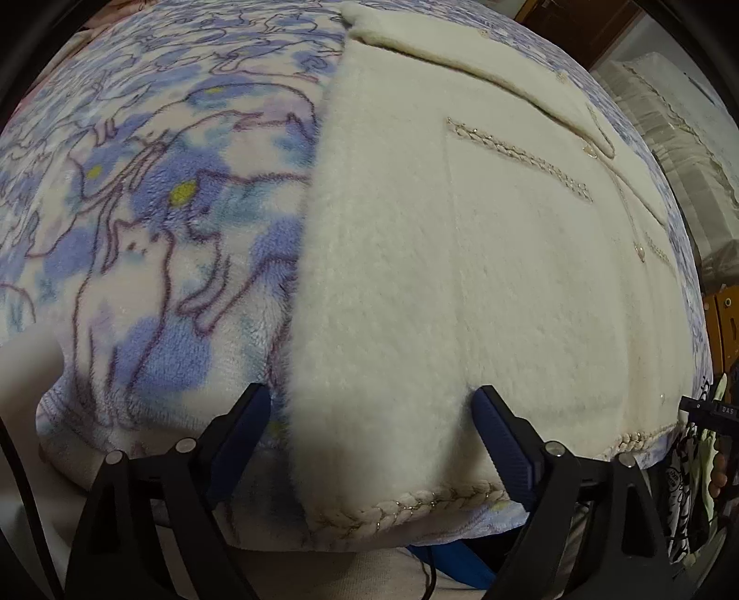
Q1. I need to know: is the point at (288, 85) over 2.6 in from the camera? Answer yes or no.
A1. Yes.

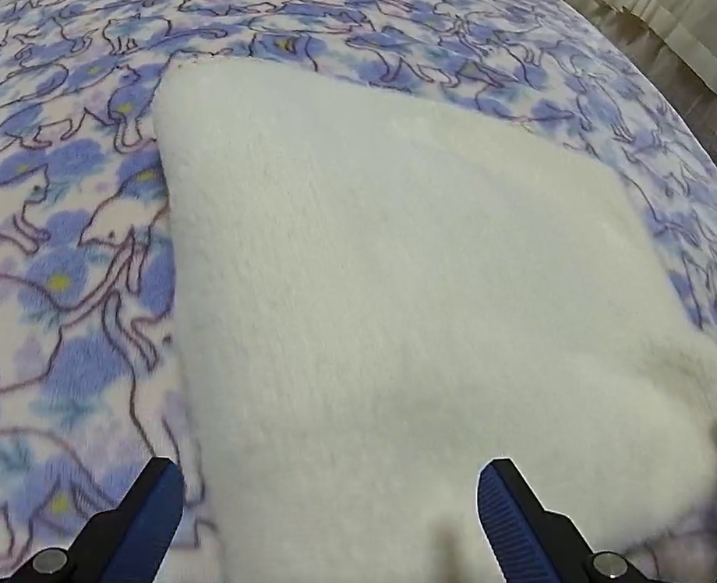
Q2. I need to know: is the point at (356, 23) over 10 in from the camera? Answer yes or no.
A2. Yes.

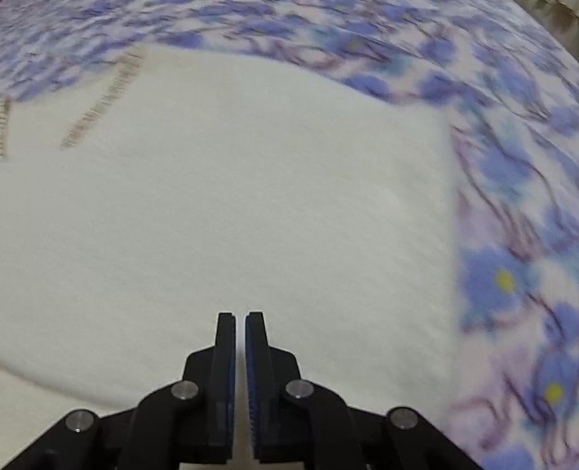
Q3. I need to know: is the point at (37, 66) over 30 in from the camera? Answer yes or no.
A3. No.

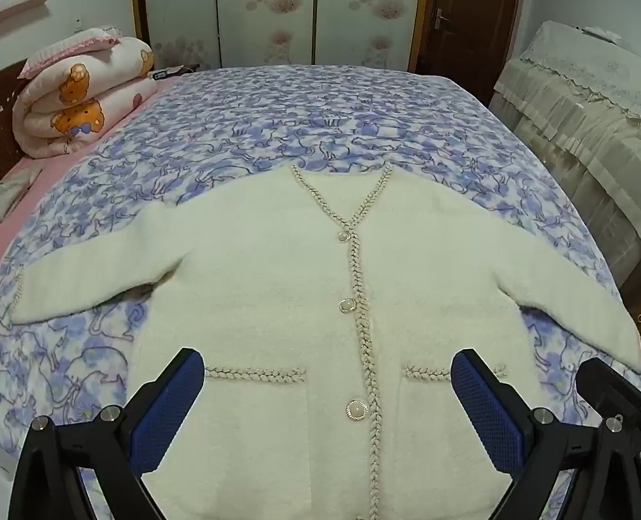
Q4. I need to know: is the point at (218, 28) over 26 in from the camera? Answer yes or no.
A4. Yes.

